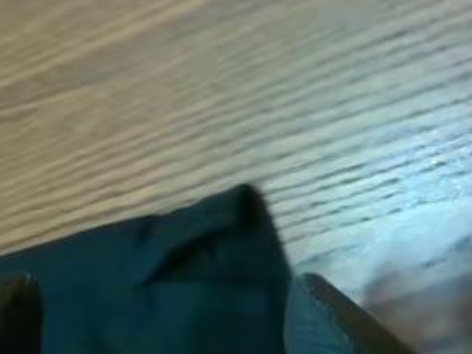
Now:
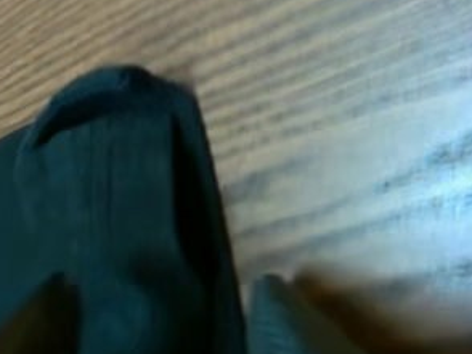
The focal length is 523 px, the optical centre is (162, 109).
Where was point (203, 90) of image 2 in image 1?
[268, 187]
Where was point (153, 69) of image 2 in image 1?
[220, 167]
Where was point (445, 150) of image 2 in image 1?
[469, 239]
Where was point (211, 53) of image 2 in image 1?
[274, 158]
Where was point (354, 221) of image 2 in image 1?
[403, 292]
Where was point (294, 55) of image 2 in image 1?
[346, 164]
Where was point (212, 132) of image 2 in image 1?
[278, 221]
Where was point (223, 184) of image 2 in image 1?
[290, 263]
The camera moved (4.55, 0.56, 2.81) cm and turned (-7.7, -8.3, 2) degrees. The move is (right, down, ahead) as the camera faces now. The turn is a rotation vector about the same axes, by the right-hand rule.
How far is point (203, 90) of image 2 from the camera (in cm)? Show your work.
Same point in image 1: (268, 187)
Lens distortion: small
Corrected for the turn = (268, 187) rotated by (7.7, 8.3, -2) degrees = (350, 113)
Disparity in x = 350 − 203 = 147 px
Pixels from centre = 350 − 162 = 188 px
Depth = (focal length × move right − pixels from centre × move ahead) / disparity = (523 × 4.55 − 188 × 2.81) / 147 = (2379.65 − 528.28) / 147 = 1851.37 / 147 = 12.6 cm
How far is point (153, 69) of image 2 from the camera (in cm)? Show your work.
Same point in image 1: (220, 167)
Lens distortion: small
Corrected for the turn = (220, 167) rotated by (7.7, 8.3, -2) degrees = (299, 94)
Disparity in x = 299 − 153 = 146 px
Pixels from centre = 299 − 162 = 137 px
Depth = (focal length × move right − pixels from centre × move ahead) / disparity = (523 × 4.55 − 137 × 2.81) / 146 = (2379.65 − 384.97) / 146 = 1994.68 / 146 = 13.7 cm
